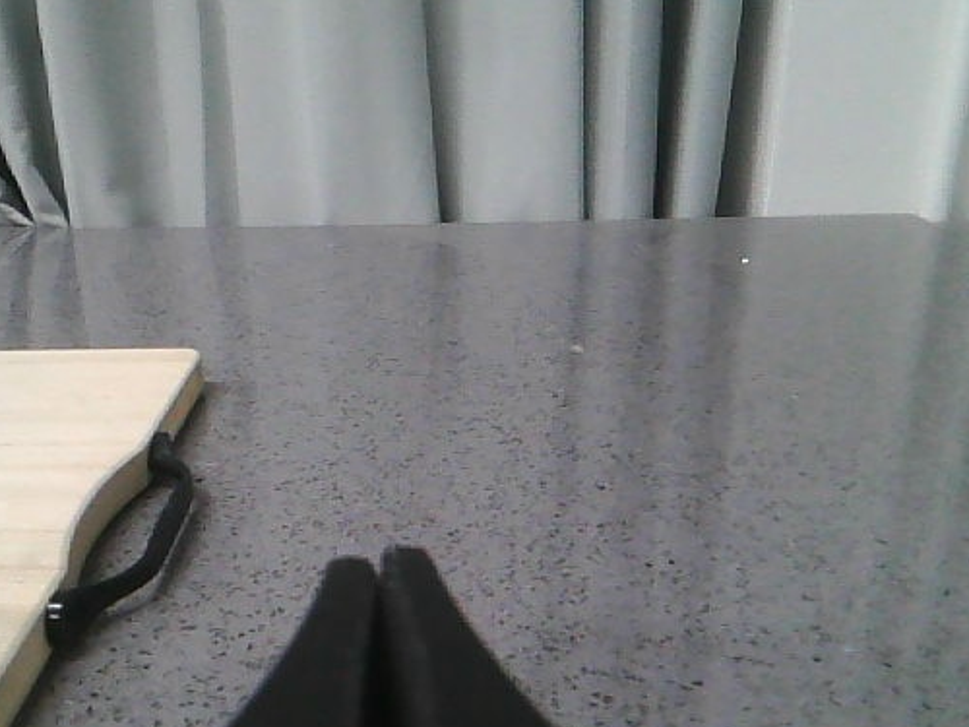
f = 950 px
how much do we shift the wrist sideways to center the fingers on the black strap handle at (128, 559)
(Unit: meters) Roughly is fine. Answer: Left 0.08 m
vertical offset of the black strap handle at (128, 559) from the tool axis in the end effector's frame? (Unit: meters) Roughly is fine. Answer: Down 0.10 m
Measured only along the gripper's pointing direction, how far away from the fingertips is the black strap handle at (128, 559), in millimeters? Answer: About 169 mm
